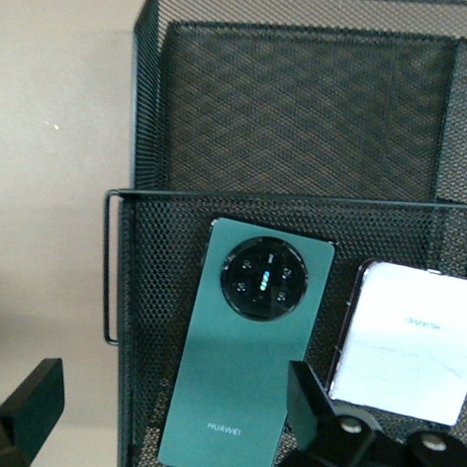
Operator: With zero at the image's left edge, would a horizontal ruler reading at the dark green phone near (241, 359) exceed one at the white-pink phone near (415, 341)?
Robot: No.
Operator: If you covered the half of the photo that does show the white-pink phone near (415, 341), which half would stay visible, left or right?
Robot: Left.
